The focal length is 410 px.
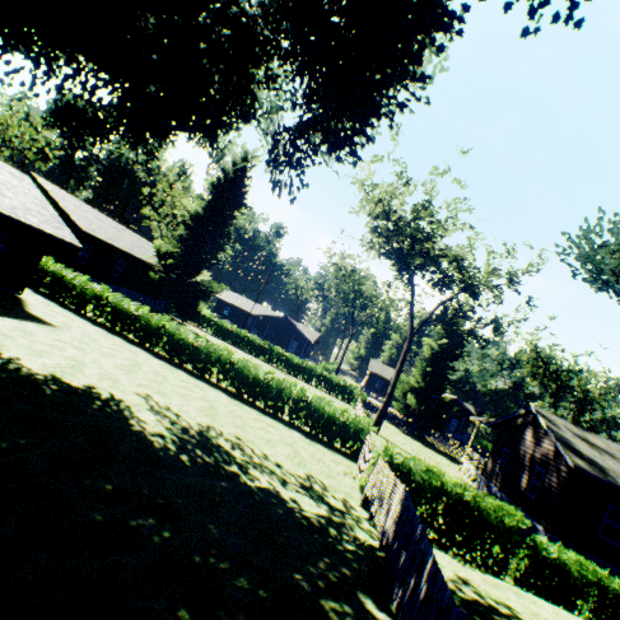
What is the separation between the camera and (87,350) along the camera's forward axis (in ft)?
55.2

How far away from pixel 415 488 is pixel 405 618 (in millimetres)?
8482

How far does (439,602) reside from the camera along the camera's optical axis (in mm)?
5359

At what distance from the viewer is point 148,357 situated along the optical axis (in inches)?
830

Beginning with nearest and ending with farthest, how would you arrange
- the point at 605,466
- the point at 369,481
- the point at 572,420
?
the point at 369,481 < the point at 605,466 < the point at 572,420

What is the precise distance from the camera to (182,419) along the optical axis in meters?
14.3

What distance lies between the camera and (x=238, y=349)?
47.1 meters

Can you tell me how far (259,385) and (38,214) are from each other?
46.4 feet

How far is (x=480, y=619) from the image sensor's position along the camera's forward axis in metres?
7.76

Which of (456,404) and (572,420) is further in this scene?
(456,404)

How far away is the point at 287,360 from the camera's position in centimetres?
4757

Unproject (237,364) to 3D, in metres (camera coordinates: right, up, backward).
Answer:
(-4.01, -2.94, -22.38)

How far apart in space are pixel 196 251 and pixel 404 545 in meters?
37.6

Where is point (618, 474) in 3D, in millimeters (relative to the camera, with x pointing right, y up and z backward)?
(14889, -7906, -20527)

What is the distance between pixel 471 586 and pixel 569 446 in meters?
15.7

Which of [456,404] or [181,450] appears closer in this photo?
[181,450]

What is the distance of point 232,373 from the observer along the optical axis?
22.5m

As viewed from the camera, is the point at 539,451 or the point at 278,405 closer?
the point at 278,405

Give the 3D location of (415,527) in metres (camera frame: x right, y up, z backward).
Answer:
(1.85, -3.83, -7.49)

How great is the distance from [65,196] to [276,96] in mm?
22844

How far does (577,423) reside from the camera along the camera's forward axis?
60636 mm

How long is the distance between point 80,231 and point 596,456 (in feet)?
119

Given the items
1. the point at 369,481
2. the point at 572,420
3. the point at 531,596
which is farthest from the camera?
the point at 572,420
